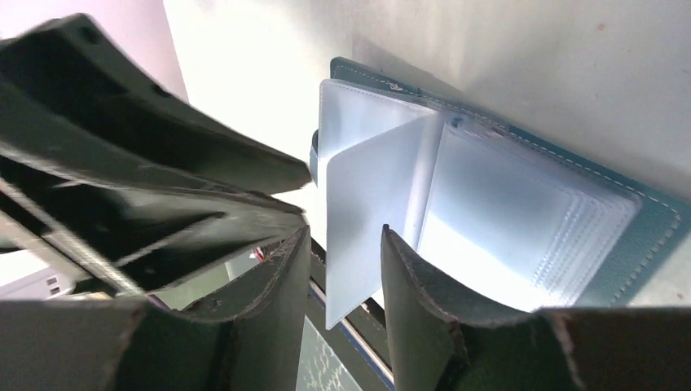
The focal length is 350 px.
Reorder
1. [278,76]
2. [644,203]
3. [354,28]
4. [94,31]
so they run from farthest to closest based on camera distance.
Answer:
[278,76] → [354,28] → [94,31] → [644,203]

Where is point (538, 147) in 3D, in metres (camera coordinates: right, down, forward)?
(0.067, -0.017, 0.123)

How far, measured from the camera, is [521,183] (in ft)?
0.432

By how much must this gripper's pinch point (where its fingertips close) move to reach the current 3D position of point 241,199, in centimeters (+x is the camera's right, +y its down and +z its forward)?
(-4.2, -1.5, -0.7)

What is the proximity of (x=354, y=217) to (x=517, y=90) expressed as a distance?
0.256ft

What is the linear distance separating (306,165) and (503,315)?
0.131 meters

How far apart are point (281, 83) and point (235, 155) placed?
4.97 inches

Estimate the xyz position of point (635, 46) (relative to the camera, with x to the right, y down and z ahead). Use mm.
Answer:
(76, -39, 92)

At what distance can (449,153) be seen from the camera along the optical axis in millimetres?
152

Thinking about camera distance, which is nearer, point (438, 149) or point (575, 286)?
point (575, 286)

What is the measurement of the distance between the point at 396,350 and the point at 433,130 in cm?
8.9

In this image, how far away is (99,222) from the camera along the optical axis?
137 millimetres

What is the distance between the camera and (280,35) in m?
0.250

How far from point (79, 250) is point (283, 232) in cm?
7.9

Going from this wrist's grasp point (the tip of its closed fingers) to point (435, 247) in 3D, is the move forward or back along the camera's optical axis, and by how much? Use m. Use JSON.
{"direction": "forward", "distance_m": 0.034}

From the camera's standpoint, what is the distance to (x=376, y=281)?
0.182 metres

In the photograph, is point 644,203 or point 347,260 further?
point 347,260

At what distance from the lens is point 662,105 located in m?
0.092

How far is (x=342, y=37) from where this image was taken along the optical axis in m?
0.193

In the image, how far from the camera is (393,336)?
0.108 m

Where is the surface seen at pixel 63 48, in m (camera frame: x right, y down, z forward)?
(-0.113, -0.059, 0.138)

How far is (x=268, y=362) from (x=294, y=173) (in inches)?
4.59

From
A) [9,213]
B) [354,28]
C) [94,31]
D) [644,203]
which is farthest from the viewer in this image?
[354,28]

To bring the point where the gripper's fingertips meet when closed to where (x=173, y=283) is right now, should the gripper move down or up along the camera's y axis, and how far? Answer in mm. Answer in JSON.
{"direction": "down", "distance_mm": 23}

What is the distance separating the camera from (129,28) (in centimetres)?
53.9

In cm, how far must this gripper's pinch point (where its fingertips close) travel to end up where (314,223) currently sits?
16.9

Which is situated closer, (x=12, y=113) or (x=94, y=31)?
(x=12, y=113)
